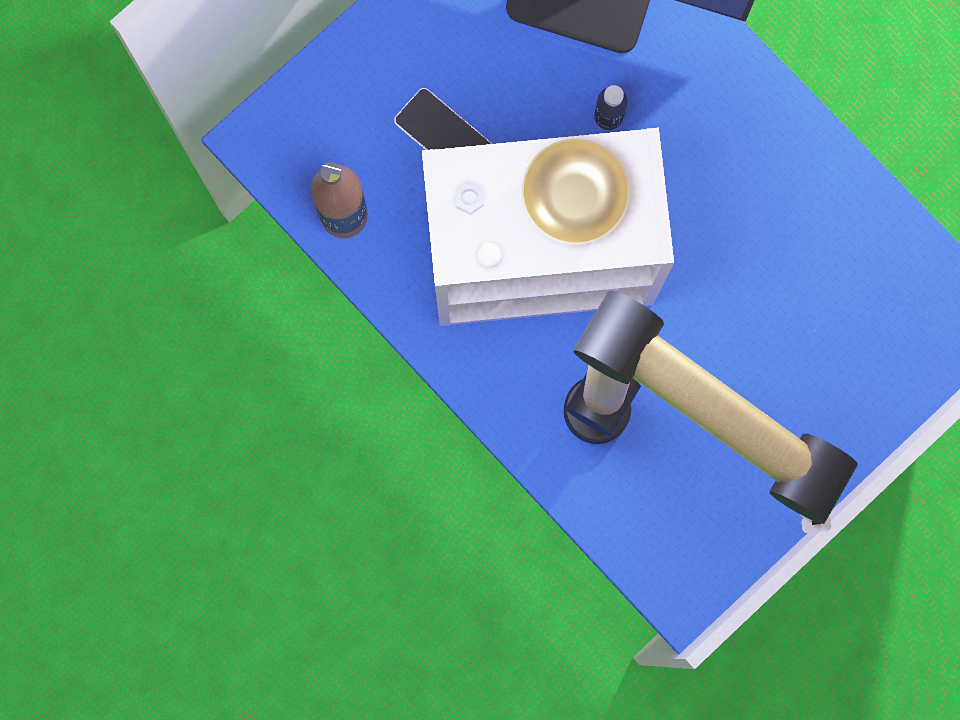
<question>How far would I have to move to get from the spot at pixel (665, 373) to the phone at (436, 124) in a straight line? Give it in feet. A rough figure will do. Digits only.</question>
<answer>3</answer>
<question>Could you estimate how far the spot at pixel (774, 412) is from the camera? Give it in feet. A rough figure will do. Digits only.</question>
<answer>11</answer>
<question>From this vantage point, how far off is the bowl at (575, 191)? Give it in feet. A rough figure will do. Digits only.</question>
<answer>10</answer>
